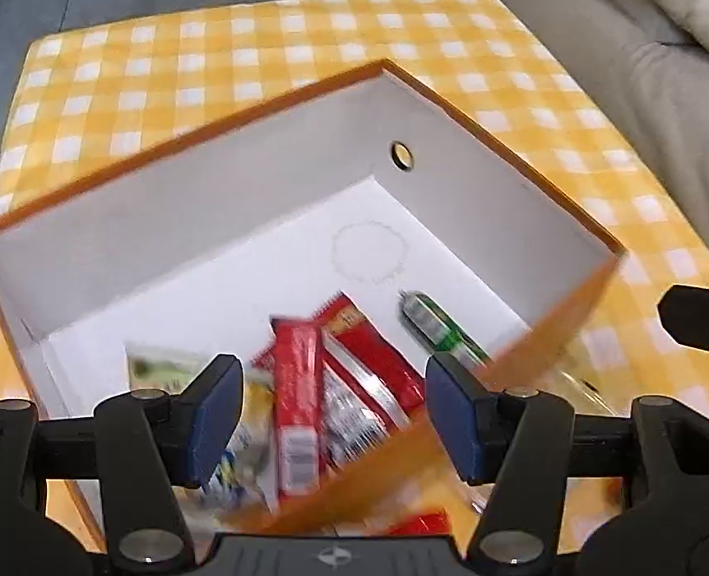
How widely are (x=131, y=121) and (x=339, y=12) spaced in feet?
0.91

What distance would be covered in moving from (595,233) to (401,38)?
391mm

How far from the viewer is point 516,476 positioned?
3.12 inches

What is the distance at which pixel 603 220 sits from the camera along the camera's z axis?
479 millimetres

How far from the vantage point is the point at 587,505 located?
0.34m

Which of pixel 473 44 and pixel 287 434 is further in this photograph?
pixel 473 44

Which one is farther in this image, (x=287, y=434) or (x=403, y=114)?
(x=403, y=114)

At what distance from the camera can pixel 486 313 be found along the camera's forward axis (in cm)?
41.1

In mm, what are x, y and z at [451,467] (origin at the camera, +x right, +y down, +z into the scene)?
(57, 106, 348)

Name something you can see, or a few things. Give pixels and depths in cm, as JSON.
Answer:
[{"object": "green packet", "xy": [442, 327], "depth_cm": 37.7}, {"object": "yellow checked tablecloth", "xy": [248, 43], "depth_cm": 59.0}]

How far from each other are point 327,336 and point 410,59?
35.5cm

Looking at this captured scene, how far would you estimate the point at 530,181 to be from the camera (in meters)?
0.35

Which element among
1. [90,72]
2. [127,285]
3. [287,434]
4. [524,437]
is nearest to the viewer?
[524,437]

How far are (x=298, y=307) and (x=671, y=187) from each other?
50.3 cm

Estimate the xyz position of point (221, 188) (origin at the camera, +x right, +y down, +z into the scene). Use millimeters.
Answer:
(-85, -63, 384)

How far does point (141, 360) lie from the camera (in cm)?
28.8

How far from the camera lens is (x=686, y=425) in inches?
3.48

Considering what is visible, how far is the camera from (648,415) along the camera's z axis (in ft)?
0.30
